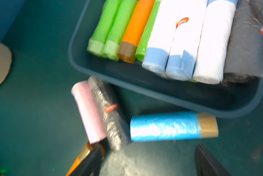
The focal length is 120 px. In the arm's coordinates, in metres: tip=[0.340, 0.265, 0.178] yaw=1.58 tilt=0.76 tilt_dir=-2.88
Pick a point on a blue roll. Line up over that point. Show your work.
Blue roll: at (164, 126)
Spot straight below the gripper: (162, 137)
Gap right in the image ~ 0.005 m
Gap up in the image ~ 0.018 m
Image right, in the arm's axes = (cos(yaw), sin(yaw)) = (cos(1.58), sin(1.58)) = (-0.009, 1.000)
Image up, in the arm's axes = (-sin(yaw), cos(yaw)) = (-1.000, -0.009)
Move = gap right * image right + gap up * image up = 0.005 * (-0.009, 1.000) + 0.018 * (-1.000, -0.009) = (-0.018, 0.005) m
Target = tip + move = (0.340, 0.265) + (-0.018, 0.005) = (0.322, 0.270) m
Distance to move = sqrt((-0.018)**2 + 0.005**2) = 0.019 m
Lined up to begin with (within 0.02 m)? 0.019 < 0.02, so yes
